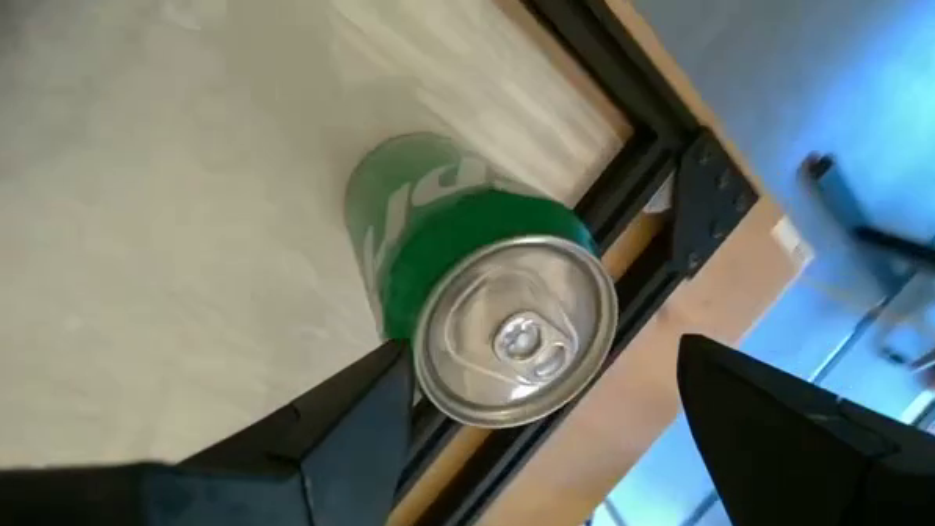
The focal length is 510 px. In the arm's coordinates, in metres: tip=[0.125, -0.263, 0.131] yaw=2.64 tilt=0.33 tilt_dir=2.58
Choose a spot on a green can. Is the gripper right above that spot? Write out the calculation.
Green can: pixel (469, 298)
Where the gripper would land: (511, 320)
Gap right in the image ≈ -0.011 m
Gap up in the image ≈ 0.008 m
Image right, in the arm's axes = (cos(yaw), sin(yaw)) = (cos(2.64), sin(2.64)) = (-0.877, 0.481)
Image up, in the arm's axes = (-sin(yaw), cos(yaw)) = (-0.481, -0.877)
Move = gap right × image right + gap up × image up = -0.011 × (-0.877, 0.481) + 0.008 × (-0.481, -0.877) = (0.006, -0.012) m
Goal = tip + move = (0.125, -0.263) + (0.006, -0.012) = (0.131, -0.275) m
Length of the move = √(0.006² + (-0.012)²) = 0.013 m
Lined up (within 0.02 m)? 0.013 < 0.02, so yes
